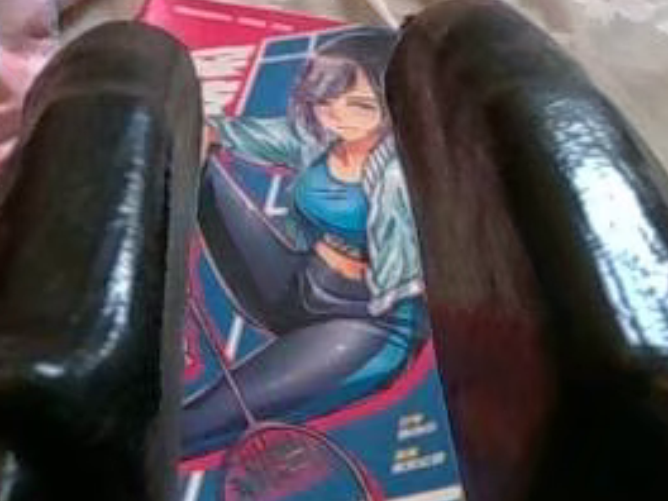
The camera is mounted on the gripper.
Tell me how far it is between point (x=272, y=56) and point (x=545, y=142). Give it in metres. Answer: 0.320
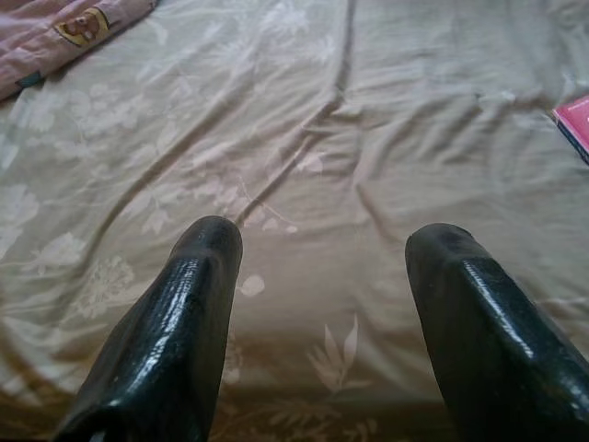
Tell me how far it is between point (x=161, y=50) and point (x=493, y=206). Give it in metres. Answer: 0.510
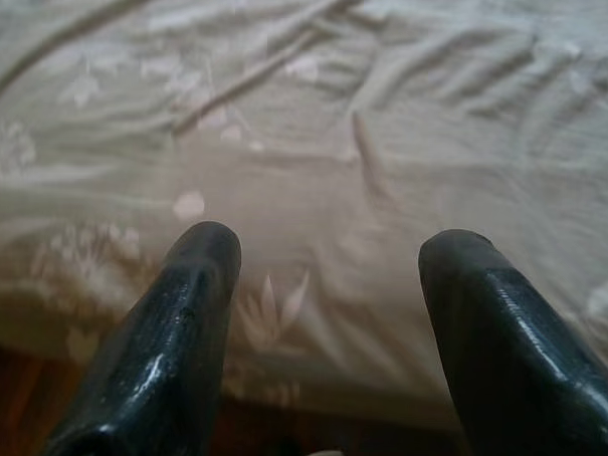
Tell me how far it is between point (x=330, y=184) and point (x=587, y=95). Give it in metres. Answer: 0.241
